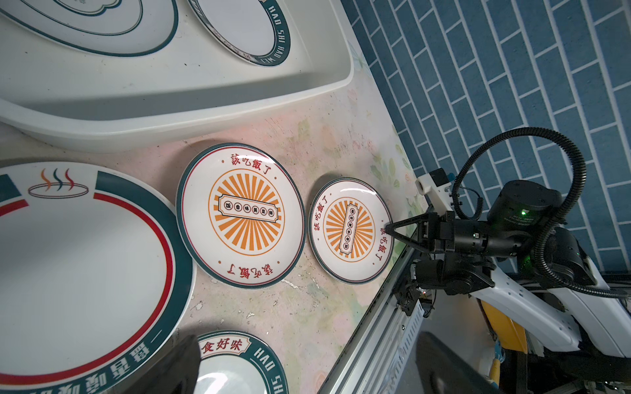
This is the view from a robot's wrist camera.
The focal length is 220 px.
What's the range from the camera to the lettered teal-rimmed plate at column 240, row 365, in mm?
253
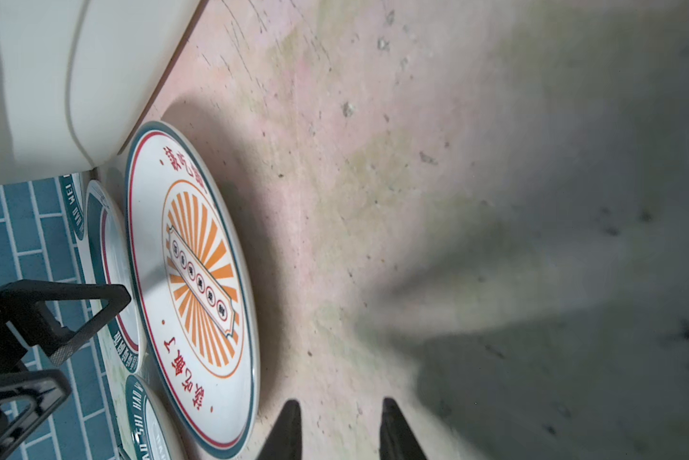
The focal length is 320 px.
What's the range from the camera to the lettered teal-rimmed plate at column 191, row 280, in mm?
206
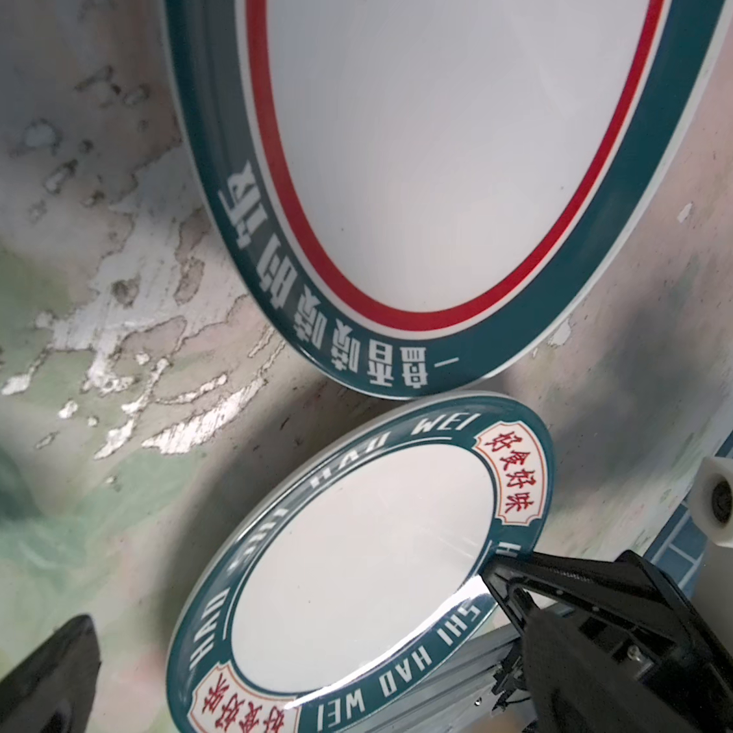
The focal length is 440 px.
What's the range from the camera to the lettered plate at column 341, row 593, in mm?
188
